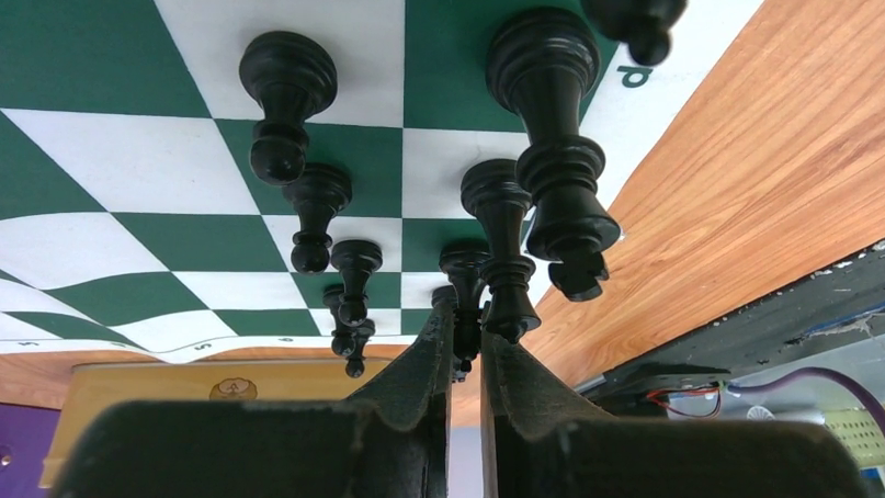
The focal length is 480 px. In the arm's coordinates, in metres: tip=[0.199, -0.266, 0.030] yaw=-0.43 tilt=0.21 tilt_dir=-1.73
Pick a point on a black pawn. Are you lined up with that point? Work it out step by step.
Black pawn: at (285, 66)
Going straight down, the gripper lands at: (466, 258)
Error right in the picture ≈ -0.029 m
Error up in the picture ≈ 0.086 m
Picture right, in the arm's axes = (cos(yaw), sin(yaw)) = (cos(-0.43), sin(-0.43)) = (0.909, -0.417)
Picture up, in the arm's axes = (-sin(yaw), cos(yaw)) = (0.417, 0.909)
Move = error right × picture right + error up × picture up = -0.029 × (0.909, -0.417) + 0.086 × (0.417, 0.909) = (0.010, 0.090) m
Goal = tip + move = (0.199, -0.266) + (0.010, 0.090) = (0.209, -0.176) m
Distance to move = √(0.010² + 0.090²) = 0.091 m
Lined up (within 0.02 m)? 0.091 ≥ 0.02, so no
